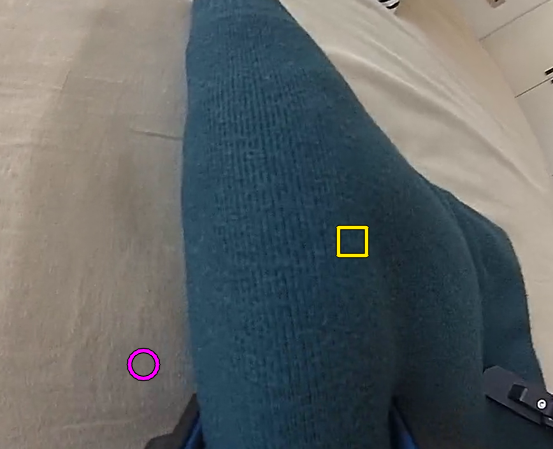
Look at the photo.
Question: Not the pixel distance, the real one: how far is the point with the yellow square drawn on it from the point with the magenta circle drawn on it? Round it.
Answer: ~7 cm

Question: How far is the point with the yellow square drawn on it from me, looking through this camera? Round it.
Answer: ~10 cm

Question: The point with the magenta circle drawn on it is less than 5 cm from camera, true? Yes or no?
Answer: No

